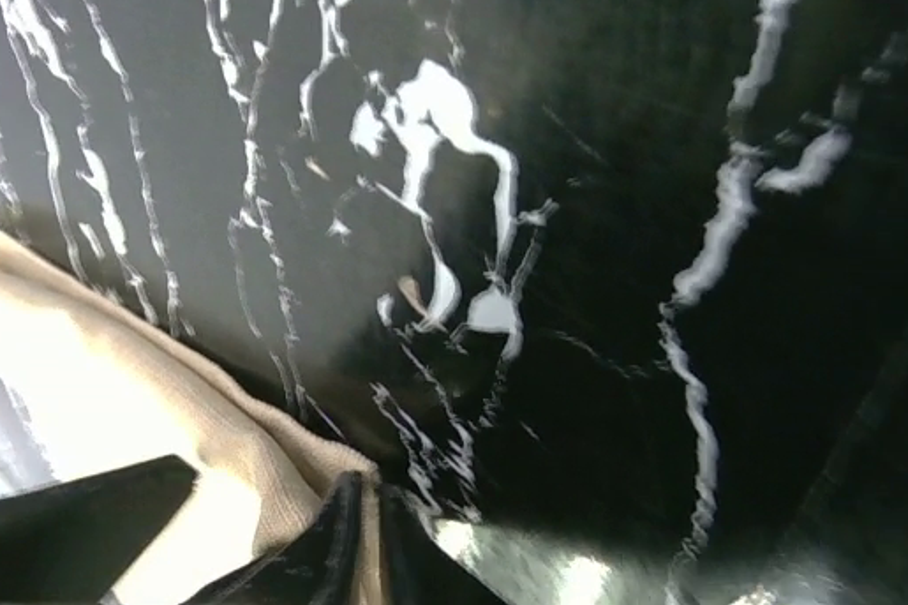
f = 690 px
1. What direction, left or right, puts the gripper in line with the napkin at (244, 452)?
left
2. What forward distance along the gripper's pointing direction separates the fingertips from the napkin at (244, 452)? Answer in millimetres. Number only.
19
